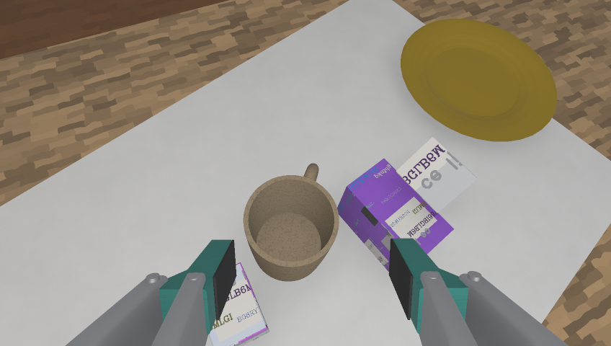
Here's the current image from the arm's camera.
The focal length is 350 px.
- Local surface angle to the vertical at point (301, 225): 90 degrees
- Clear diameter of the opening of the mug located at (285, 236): 6.6 centimeters
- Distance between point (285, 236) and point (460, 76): 30.8 centimeters
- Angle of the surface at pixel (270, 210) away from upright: 2 degrees
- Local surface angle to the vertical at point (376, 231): 0 degrees
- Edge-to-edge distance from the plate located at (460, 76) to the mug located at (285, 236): 16.5 centimeters
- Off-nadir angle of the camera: 26 degrees
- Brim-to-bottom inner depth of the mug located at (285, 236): 7.5 centimeters
